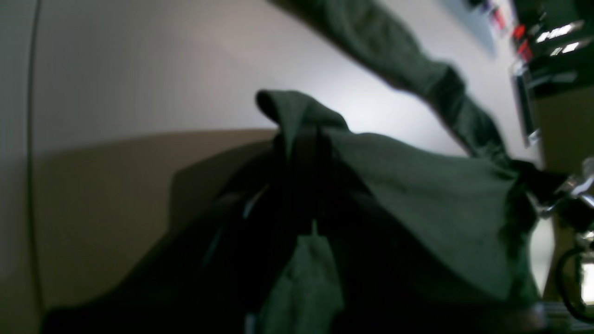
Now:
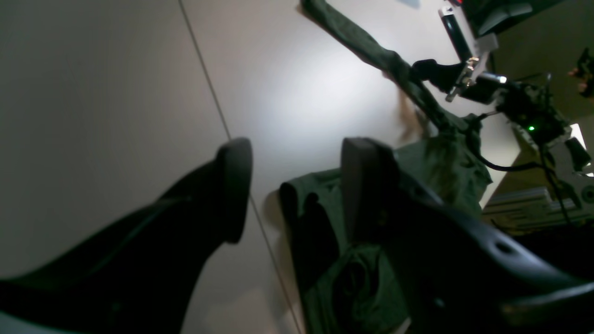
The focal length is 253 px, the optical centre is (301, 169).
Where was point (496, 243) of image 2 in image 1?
on the gripper
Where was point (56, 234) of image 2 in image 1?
out of view
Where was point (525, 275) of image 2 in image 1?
on the gripper
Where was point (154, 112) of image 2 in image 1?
out of view
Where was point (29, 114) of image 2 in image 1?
out of view
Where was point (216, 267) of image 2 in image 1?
out of view
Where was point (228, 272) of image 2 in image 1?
out of view
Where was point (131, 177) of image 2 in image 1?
out of view
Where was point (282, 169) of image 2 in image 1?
out of view
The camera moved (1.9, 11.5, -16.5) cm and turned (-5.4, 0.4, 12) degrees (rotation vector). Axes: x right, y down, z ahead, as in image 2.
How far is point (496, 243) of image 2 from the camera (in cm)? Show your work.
Match in image 1: it moves with the camera, so can't triangulate
Depth by eye ≈ 5.8 cm
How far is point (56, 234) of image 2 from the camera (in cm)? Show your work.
Match in image 1: out of view, so can't triangulate
Depth by eye ≈ 14.9 cm
